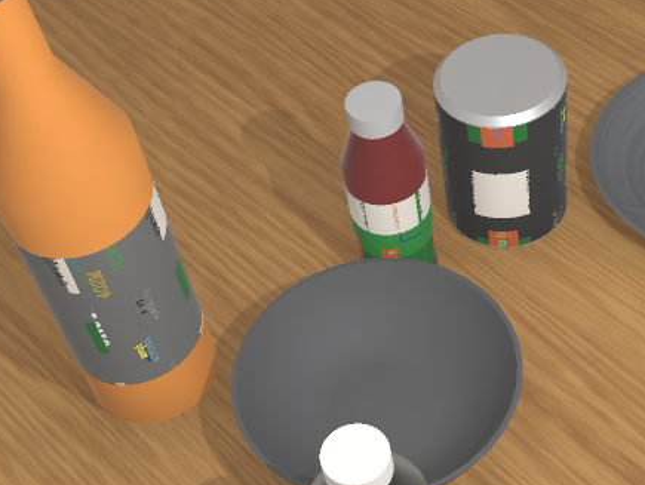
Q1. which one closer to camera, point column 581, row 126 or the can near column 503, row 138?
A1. the can near column 503, row 138

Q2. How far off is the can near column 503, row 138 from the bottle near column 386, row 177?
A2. 6.9 cm

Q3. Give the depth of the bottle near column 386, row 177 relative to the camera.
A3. 69.1 cm

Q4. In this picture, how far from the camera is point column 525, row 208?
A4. 74.8 cm

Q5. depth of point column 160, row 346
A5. 69.0 cm

